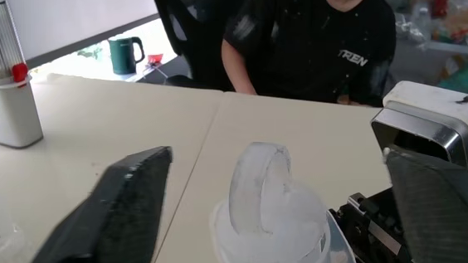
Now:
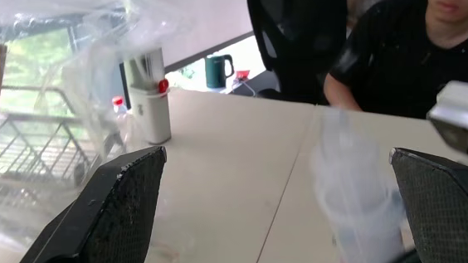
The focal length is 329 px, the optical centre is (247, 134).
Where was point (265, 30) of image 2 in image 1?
[171, 9]
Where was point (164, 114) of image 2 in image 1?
[27, 108]
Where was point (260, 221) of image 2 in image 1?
hidden
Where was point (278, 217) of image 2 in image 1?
[169, 230]
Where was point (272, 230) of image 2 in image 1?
[160, 247]
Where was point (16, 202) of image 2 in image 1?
out of view
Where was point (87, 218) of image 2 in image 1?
on the gripper
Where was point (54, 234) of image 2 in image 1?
on the gripper
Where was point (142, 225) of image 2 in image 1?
on the gripper
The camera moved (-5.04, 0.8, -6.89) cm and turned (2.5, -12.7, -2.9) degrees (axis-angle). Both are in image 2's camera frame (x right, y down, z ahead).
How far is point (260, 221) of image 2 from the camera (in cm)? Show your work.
Match in image 1: hidden, so can't triangulate
Estimated depth ≈ 41.9 cm
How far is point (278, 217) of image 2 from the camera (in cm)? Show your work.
Match in image 1: (169, 230)
Lens distortion: small
Corrected for the turn = (169, 230) rotated by (-2.5, 12.7, 2.9) degrees = (238, 241)
Shift in x = 238 - 278 = -40 px
Pixels from centre = 238 - 247 = -9 px
Depth = (focal length · move right - pixels from centre · move ahead) / shift = (329 · (-5.04) - (-9) · (-6.89)) / (-40) = (-1658.16 - 62.01) / (-40) = -1720.17 / (-40) = 43.0 cm
